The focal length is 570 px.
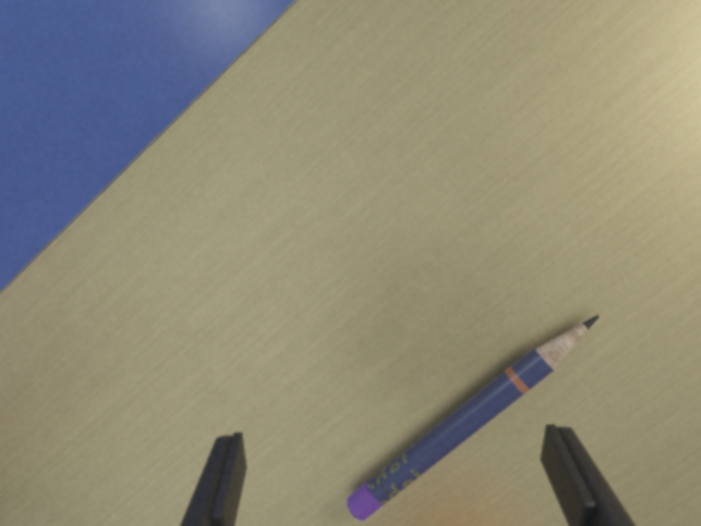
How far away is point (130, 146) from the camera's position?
1.04 metres

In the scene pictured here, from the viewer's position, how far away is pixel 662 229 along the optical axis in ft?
0.70

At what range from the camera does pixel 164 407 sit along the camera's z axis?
0.809ft

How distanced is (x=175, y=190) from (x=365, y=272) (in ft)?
0.27

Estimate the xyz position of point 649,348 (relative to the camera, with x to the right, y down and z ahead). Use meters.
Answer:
(0.117, 0.033, 0.218)

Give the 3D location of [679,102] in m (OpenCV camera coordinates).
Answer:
(0.119, -0.058, 0.207)

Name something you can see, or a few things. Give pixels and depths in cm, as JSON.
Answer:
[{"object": "marker", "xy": [464, 423], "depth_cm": 22.0}]

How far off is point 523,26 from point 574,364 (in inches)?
5.10

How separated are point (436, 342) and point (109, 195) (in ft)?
0.48

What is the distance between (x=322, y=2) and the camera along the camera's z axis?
8.58 inches

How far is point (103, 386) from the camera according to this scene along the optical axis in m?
0.25

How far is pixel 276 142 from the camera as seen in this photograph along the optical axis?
0.23 metres

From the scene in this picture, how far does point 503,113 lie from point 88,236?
0.573ft

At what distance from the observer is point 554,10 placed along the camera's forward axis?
208 millimetres

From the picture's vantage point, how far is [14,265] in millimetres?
1099
